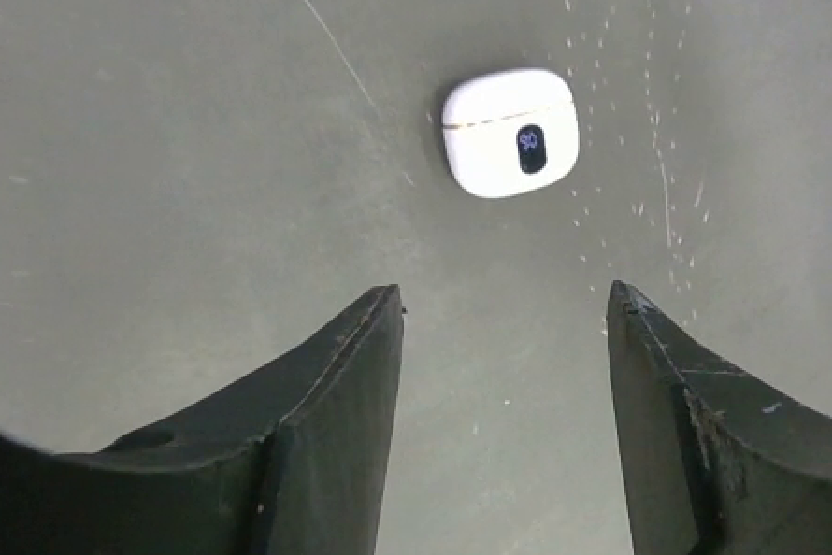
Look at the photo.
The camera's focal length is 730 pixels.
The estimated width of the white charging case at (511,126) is 5 centimeters.
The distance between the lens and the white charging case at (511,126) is 26 centimeters.
